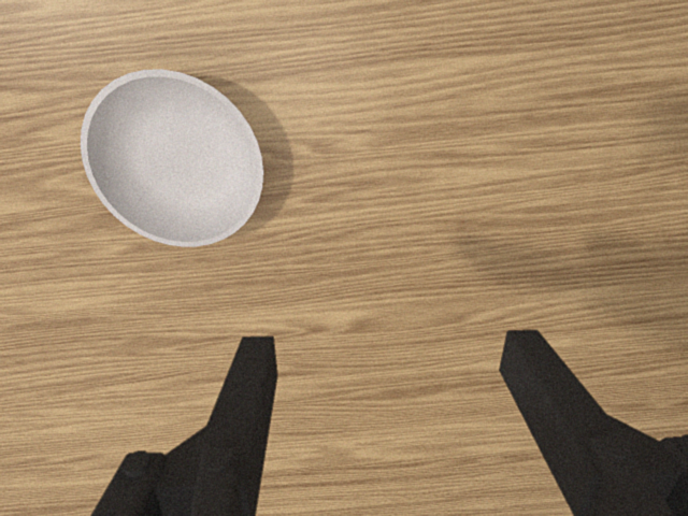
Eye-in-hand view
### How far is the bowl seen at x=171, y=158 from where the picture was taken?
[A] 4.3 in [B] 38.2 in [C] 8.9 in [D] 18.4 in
C

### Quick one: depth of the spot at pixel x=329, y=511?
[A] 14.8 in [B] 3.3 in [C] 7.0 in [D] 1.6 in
A

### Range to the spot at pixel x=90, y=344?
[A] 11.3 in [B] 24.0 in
A

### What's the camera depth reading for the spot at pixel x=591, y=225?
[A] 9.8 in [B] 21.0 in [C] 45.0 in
A

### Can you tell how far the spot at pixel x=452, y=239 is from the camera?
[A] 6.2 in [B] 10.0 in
B

